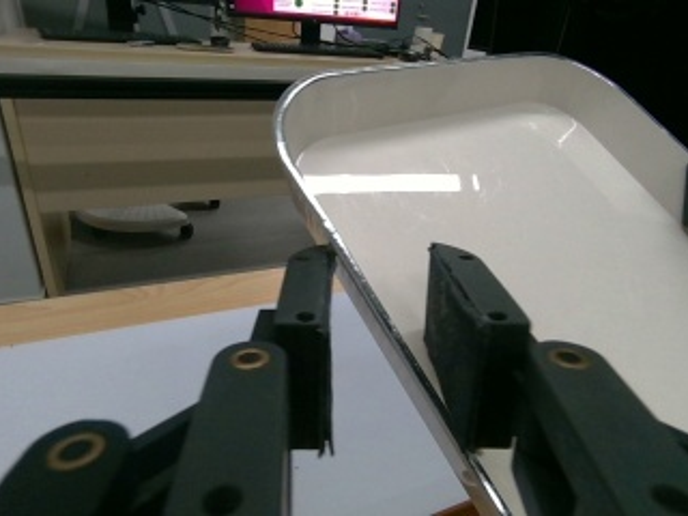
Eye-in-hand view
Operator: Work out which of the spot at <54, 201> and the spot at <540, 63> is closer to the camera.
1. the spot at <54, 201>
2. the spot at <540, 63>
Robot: 2. the spot at <540, 63>
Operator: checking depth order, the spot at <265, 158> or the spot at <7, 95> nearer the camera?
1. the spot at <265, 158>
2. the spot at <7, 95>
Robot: 2. the spot at <7, 95>
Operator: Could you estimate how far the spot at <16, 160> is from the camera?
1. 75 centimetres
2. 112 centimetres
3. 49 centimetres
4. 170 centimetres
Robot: 2. 112 centimetres
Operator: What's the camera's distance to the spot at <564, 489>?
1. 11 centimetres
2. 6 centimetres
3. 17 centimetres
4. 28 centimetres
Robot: 2. 6 centimetres
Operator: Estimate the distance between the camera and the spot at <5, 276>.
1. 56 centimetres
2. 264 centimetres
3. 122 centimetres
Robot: 3. 122 centimetres
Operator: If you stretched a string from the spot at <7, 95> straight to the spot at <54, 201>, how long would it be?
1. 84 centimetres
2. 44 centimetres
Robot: 2. 44 centimetres
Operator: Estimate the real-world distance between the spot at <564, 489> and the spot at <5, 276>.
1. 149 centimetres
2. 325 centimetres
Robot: 1. 149 centimetres
